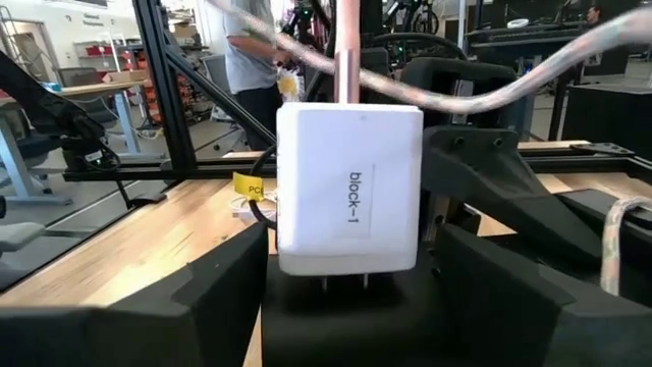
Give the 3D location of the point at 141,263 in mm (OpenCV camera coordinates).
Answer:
(-201, 91, 360)

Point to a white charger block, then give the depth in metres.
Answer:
(349, 189), 0.086 metres

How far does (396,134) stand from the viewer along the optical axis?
0.09m

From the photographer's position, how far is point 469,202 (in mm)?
145

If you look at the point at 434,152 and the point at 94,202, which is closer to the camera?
the point at 434,152

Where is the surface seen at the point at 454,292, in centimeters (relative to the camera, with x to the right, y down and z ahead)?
(3.8, 3.2, 9.5)

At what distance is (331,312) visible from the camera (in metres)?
0.09

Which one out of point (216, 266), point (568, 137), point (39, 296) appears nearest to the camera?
point (216, 266)

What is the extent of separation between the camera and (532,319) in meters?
0.07

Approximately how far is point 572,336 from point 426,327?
36mm

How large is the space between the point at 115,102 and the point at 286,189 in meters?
4.35

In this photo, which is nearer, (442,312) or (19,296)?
(442,312)

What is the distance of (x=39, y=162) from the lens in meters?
3.04

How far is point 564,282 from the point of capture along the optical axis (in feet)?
0.22

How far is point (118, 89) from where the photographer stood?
3333 mm

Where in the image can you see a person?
[250,51]

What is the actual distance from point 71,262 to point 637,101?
2.54 m

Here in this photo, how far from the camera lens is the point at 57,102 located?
0.61 meters

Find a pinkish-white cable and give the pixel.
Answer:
[489, 101]

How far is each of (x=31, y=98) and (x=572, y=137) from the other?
277.4 centimetres
